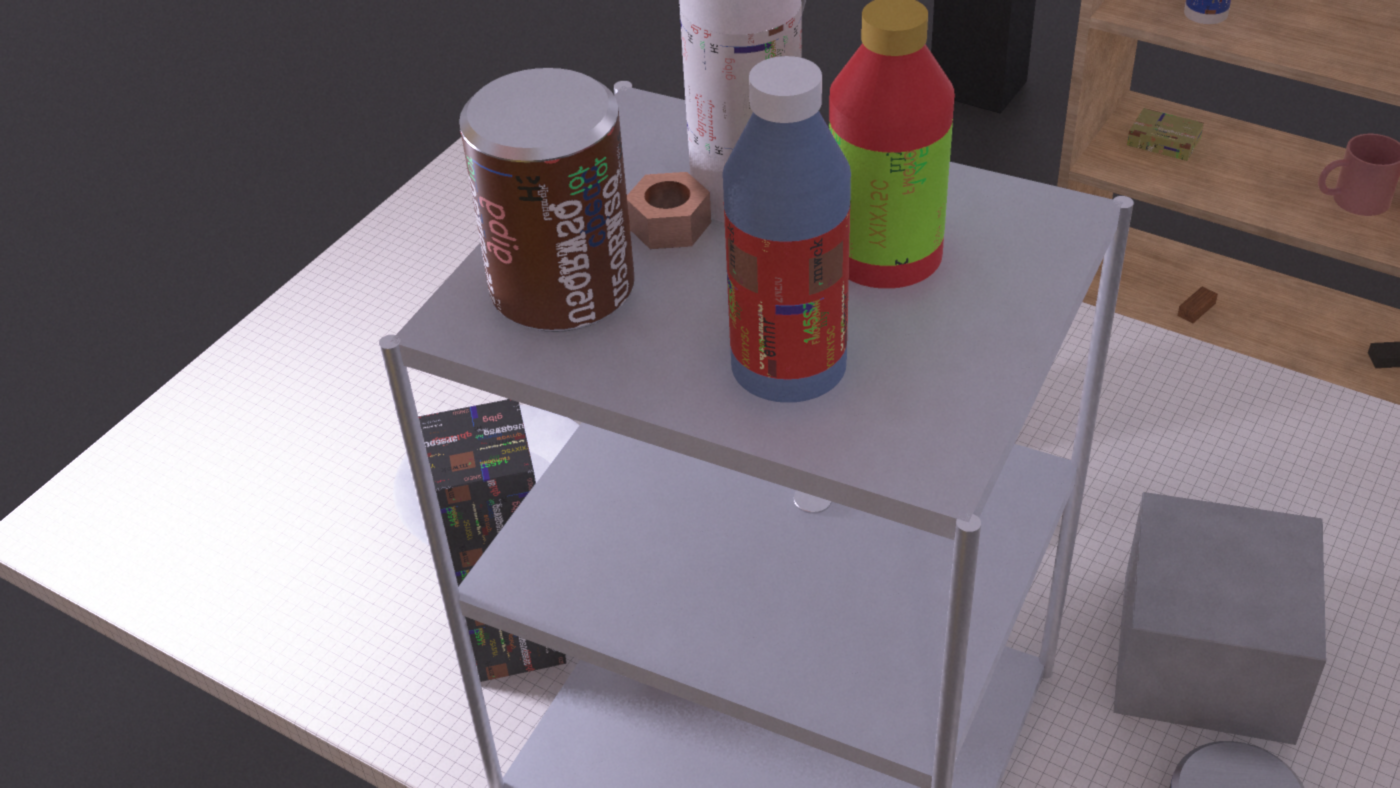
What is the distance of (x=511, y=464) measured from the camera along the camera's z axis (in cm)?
102.7

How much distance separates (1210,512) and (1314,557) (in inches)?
2.89

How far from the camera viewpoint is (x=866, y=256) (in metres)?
0.80

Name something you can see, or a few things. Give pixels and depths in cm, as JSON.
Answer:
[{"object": "bottle", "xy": [894, 146], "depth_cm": 75.1}]

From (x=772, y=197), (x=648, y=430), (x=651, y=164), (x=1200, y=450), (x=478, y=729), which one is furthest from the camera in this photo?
(x=1200, y=450)

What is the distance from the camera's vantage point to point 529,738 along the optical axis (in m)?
1.10

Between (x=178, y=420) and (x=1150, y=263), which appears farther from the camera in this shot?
(x=1150, y=263)

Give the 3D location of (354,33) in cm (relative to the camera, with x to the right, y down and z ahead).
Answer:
(-72.0, -75.1, 335.5)

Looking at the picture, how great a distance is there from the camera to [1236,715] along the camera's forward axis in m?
1.08

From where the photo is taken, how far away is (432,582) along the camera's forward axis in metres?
1.22

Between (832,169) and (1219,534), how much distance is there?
0.55m

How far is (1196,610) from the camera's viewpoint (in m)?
1.05

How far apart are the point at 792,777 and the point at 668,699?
0.347 feet

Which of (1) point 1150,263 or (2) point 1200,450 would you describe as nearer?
(2) point 1200,450

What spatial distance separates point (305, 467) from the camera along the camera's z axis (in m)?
1.32

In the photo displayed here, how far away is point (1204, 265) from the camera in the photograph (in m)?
2.66

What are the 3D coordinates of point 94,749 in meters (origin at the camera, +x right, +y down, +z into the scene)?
(-0.784, 0.460, 2.086)

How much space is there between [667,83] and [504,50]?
14.38 inches
